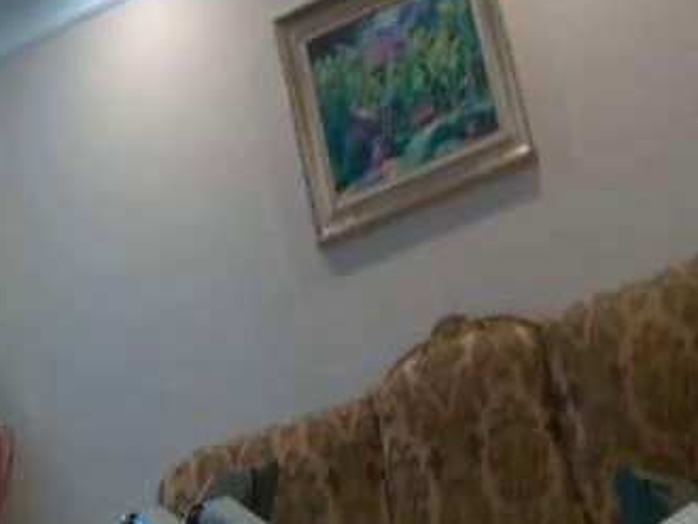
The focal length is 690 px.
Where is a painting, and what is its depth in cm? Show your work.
Position in the image: (399, 66)
Opposite edges: (294, 111), (511, 60)
Size in the image = √((511 - 294)² + (111 - 60)²) = 223 px
Physical size ≈ 77.0 cm
Distance = focal length × physical size / size in the image = 690 × 77.0 / 223 = 238.3 cm
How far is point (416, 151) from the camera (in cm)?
239.7
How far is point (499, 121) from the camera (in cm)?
235.9
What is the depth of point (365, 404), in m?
2.12
